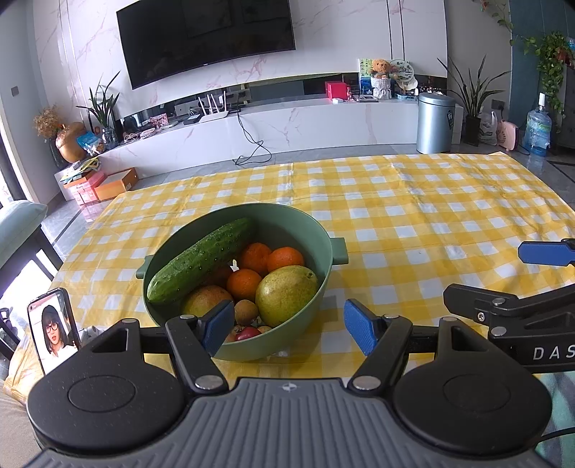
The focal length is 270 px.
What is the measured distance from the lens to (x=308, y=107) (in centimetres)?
156.9

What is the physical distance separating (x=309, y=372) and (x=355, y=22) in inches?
80.51

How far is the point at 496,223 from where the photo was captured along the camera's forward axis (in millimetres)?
363

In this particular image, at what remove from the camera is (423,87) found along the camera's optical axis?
1.62 meters

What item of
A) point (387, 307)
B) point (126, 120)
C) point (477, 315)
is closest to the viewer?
point (477, 315)

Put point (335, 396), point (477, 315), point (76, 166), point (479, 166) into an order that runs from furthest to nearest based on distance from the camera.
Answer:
point (76, 166)
point (479, 166)
point (477, 315)
point (335, 396)

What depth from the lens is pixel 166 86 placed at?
1621mm

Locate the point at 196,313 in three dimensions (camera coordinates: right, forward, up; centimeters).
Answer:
(-9.0, 24.5, -7.0)

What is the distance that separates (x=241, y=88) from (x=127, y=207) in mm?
1528

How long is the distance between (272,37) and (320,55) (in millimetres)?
364

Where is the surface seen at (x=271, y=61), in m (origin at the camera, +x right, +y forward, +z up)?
(-0.120, 1.567, 1.252)

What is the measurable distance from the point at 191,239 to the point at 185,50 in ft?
5.86

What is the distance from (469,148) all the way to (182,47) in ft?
7.14

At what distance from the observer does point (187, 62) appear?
1460 millimetres

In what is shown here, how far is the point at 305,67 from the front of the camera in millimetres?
1603

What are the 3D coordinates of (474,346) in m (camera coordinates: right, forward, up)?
(0.063, 0.070, -0.035)

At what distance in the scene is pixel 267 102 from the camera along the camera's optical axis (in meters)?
1.75

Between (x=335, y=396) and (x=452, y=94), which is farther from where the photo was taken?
(x=452, y=94)

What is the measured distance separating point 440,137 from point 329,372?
5.537ft

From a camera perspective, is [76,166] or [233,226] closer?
[233,226]

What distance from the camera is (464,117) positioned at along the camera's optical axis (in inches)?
63.37

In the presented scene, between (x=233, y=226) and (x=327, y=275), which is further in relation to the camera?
(x=233, y=226)

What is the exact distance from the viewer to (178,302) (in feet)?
0.83
